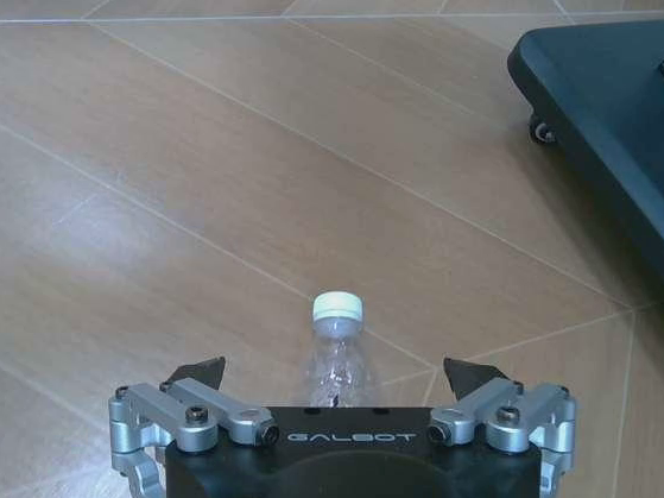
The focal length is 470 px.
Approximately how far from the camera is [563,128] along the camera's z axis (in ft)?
1.307

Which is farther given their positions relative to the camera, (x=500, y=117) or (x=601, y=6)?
(x=601, y=6)

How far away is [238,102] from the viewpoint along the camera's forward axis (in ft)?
1.396

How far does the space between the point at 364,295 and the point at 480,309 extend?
9.5 centimetres

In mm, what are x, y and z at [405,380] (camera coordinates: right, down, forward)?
(51, 93, 326)

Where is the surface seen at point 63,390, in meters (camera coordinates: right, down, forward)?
(-0.164, 0.086, 0.273)

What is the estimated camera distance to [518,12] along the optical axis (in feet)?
2.024

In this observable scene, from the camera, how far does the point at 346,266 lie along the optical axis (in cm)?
36.3

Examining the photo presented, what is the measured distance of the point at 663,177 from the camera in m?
0.365

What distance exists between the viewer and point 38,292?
29.9 cm

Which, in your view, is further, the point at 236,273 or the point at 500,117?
the point at 500,117

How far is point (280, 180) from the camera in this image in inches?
15.43

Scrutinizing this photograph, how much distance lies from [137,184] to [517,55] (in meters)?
0.348

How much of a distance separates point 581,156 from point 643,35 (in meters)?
0.182

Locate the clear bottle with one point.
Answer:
(336, 344)

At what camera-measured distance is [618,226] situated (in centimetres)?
45.0

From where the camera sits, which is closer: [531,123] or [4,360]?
[4,360]

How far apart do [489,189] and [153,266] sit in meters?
0.304
